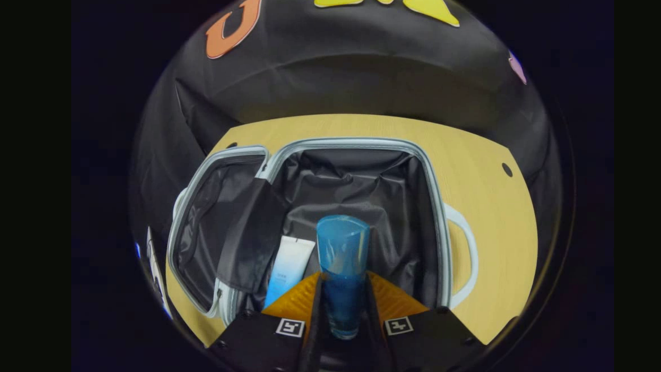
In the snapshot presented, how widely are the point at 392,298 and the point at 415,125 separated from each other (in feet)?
1.662

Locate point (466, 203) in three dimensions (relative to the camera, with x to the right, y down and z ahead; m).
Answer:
(0.259, 0.030, 0.284)

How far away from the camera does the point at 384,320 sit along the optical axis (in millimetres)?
58

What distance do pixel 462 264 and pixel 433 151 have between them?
0.293m

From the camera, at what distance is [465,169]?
0.339m

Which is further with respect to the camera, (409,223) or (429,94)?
(429,94)

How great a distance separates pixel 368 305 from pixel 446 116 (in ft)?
2.102

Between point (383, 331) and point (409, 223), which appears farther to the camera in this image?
point (409, 223)

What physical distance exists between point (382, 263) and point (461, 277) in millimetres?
147

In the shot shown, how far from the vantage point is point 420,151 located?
247mm

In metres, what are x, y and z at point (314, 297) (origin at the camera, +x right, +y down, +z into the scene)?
(-0.010, 0.074, 0.091)

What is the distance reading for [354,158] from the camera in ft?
0.950

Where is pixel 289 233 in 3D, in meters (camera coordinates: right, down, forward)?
(-0.060, 0.077, 0.256)

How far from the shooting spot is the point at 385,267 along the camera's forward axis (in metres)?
0.208

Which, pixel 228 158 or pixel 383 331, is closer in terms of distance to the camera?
pixel 383 331

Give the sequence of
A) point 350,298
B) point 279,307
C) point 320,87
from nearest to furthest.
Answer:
point 279,307 < point 350,298 < point 320,87

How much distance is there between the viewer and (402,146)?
259mm

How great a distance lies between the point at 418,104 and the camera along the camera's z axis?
48.9 cm

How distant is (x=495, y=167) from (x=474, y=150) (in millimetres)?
80

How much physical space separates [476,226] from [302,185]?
12.79 inches

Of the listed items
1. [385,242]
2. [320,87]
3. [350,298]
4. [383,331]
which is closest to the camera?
[383,331]

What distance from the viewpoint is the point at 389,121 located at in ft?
1.568

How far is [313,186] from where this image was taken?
305 millimetres
